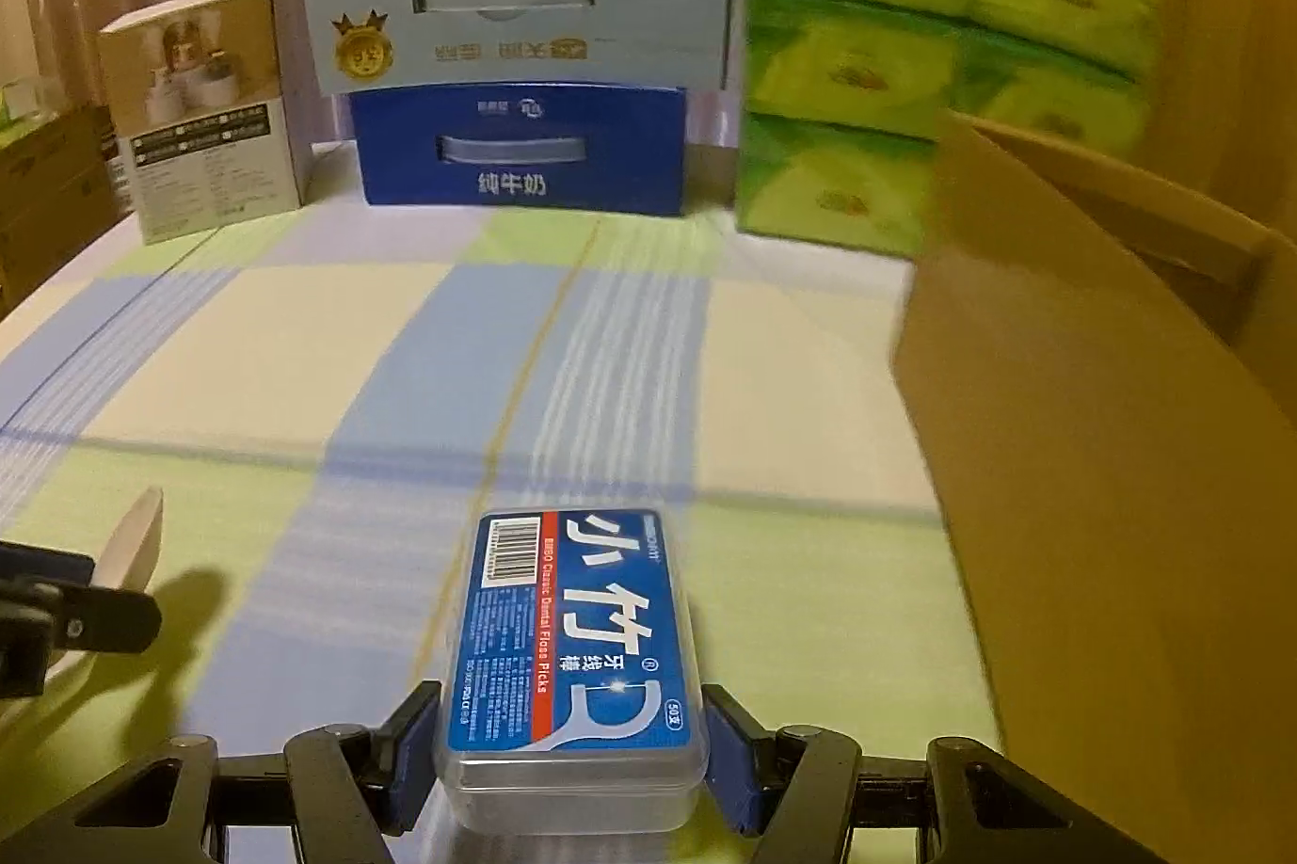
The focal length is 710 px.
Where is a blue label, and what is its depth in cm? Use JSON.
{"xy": [569, 650], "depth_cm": 12.9}
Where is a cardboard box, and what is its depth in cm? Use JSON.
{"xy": [198, 72], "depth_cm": 35.9}
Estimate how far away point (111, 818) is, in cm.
6.7
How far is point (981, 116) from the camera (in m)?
0.31
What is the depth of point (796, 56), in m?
0.32
